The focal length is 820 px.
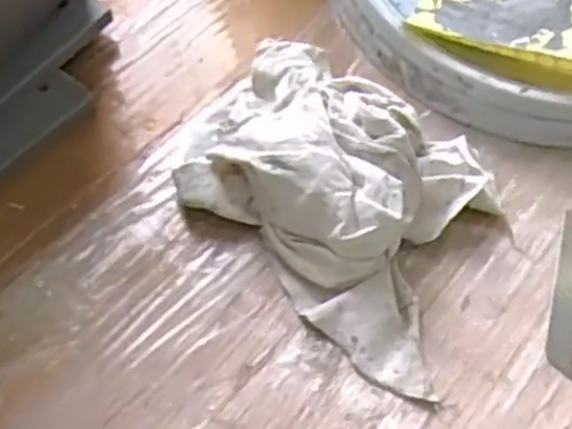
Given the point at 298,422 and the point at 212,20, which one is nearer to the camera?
the point at 298,422

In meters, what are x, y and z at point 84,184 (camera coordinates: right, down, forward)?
(-0.119, -0.018, 0.487)

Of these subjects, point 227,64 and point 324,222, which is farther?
point 227,64

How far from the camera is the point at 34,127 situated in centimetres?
49.9

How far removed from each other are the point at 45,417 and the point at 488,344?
23.5cm

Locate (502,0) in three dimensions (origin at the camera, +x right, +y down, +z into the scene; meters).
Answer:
(0.146, -0.145, 0.549)

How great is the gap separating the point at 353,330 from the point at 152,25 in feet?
0.849

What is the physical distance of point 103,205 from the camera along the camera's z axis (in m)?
0.480

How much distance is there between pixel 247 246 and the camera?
46.9cm

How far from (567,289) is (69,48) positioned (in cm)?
34.1

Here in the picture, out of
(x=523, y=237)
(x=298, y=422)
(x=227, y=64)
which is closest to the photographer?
(x=298, y=422)

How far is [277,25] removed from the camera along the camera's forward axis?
1.802ft

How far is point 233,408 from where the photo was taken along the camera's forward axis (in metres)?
0.420

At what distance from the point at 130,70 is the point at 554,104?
0.266m

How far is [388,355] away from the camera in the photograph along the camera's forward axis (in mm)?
431

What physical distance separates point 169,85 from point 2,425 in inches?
9.03

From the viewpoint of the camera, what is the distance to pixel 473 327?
447 mm

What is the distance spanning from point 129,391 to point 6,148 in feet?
0.552

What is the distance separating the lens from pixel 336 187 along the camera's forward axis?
42.1 centimetres

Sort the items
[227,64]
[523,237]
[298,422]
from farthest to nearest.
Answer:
[227,64]
[523,237]
[298,422]

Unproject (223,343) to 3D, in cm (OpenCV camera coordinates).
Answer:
(-3.3, 6.9, 43.9)

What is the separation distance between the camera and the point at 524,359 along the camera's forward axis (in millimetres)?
439

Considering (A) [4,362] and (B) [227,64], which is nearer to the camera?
(A) [4,362]
